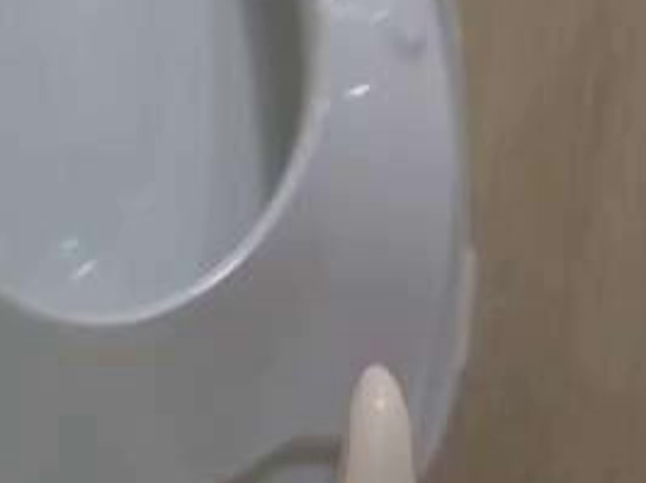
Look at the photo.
distance camera to the spot at pixel (535,253) (cm)	71.9
the spot at pixel (637,253) range from camera (cm)	64.3
sensor-to-spot at pixel (42,40) distance (cm)	33.9
3D dist the spot at pixel (278,30) to the spot at pixel (571,452) (cm)	41.7
the spot at pixel (545,161) depth value (cm)	72.6
